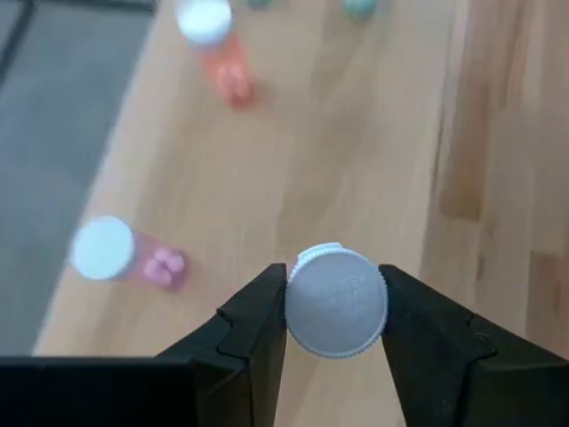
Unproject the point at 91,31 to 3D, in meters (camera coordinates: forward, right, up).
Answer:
(1.530, -0.750, 0.710)

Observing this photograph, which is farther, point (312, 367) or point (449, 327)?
point (312, 367)

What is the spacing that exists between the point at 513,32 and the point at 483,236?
22.3 cm

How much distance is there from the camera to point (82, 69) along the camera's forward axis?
4.874ft

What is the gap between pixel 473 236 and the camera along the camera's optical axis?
338 mm

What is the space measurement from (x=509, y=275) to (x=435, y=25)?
0.220m

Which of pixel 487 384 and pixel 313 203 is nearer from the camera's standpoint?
pixel 487 384

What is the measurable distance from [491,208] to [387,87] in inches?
7.36

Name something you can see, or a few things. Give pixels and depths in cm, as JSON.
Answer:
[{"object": "white-capped pink bottle", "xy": [334, 300], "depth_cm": 8.7}]

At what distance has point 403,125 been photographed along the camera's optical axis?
0.718 feet

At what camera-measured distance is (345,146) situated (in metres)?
0.220

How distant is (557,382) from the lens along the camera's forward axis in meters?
0.041

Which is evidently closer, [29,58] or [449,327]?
[449,327]

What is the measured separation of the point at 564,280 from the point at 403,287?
1.040ft

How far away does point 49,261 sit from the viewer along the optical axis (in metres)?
1.285

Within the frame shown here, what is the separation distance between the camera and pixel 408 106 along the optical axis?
0.727 ft

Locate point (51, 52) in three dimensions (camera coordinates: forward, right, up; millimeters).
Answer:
(1531, -904, 625)

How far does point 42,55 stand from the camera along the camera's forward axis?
1.535m
